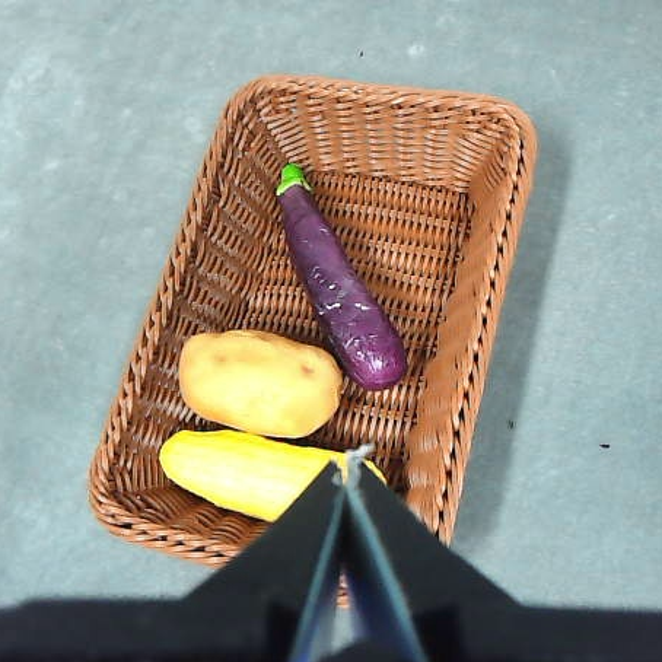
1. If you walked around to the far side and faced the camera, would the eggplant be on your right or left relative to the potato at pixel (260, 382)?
left
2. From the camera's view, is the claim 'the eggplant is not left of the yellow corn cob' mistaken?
no
